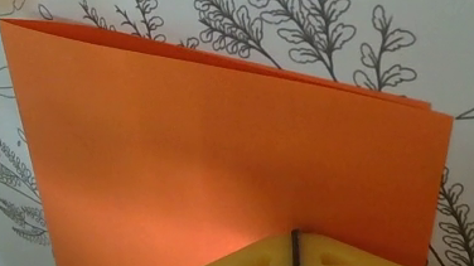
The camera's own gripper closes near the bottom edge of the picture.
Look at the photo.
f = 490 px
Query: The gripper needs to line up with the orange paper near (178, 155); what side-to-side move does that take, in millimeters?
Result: Left: 24 millimeters
